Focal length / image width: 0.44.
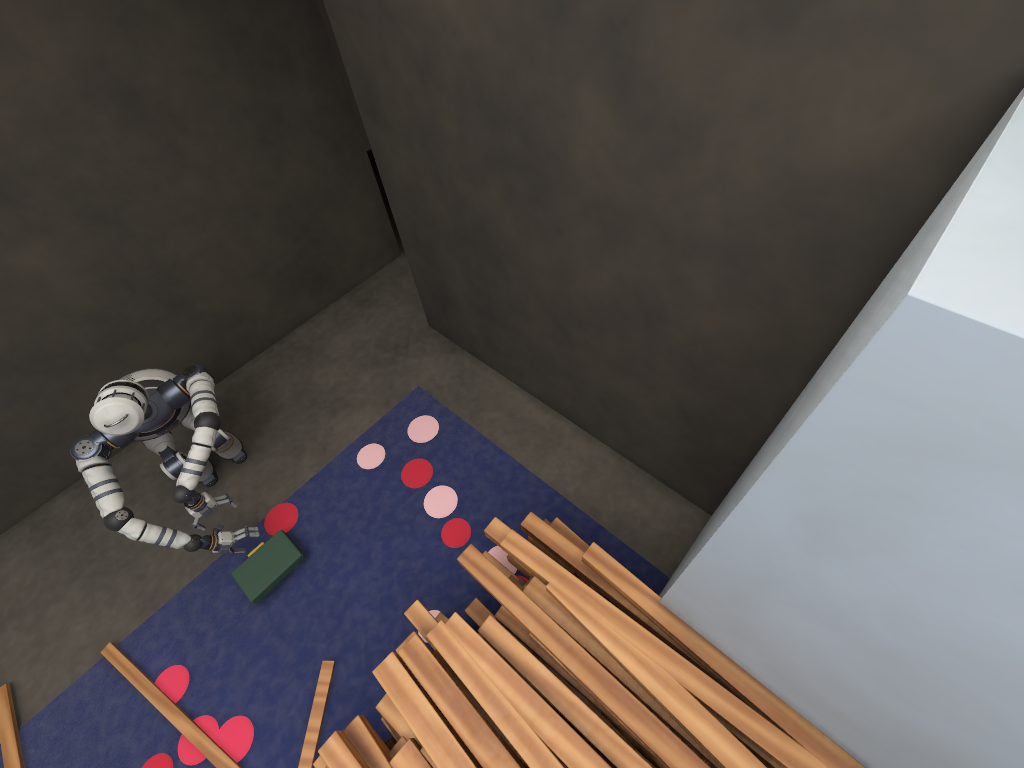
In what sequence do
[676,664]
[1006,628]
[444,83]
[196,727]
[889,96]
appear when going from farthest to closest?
[196,727] → [444,83] → [676,664] → [889,96] → [1006,628]

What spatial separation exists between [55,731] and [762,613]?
258.0cm

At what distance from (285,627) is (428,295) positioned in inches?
67.97

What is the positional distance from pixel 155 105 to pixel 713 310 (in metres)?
2.345

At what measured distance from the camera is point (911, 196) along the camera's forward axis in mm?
866

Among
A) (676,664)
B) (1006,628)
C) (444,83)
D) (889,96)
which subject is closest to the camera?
(1006,628)

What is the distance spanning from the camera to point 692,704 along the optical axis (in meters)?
1.301

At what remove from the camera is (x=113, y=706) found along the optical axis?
1847 millimetres

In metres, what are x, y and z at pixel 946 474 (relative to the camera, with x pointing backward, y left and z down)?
(-0.509, -0.471, 0.098)

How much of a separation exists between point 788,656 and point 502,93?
163.1 centimetres

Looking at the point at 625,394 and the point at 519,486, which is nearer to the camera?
the point at 625,394

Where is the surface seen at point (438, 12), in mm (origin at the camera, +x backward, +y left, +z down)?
(-1322, 207, -1045)

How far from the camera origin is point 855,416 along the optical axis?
1.769 feet

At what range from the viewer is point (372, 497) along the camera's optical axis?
7.481ft

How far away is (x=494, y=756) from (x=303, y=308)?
2607mm

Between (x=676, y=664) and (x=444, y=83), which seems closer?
(x=676, y=664)

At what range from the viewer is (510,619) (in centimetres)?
157.3

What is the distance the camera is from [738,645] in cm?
124.7

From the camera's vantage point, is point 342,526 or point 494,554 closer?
point 494,554

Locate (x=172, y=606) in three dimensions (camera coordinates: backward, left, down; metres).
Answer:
(-2.054, 1.484, 0.973)

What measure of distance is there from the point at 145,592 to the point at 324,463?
3.001ft

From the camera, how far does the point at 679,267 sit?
4.365ft

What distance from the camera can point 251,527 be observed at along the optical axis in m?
2.051
